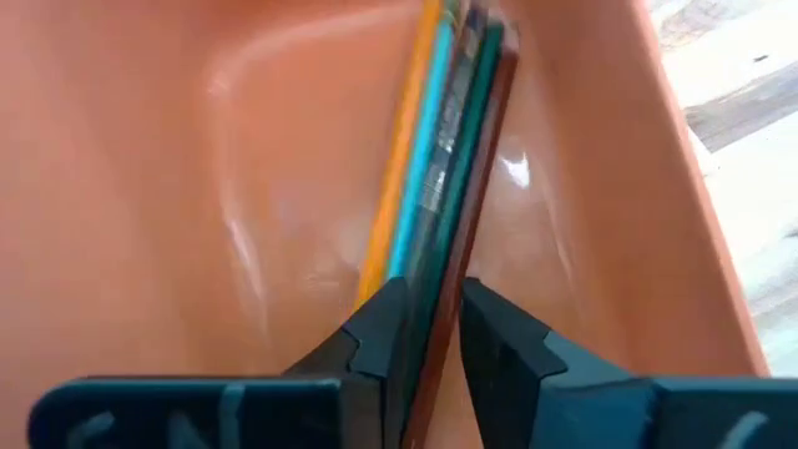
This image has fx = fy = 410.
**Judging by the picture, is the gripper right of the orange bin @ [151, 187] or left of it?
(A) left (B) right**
B

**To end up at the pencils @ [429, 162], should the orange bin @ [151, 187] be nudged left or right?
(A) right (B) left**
A

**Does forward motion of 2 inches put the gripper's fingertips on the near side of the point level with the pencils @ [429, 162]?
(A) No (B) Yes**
A

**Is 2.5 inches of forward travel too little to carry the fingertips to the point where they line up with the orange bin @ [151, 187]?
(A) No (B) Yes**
A

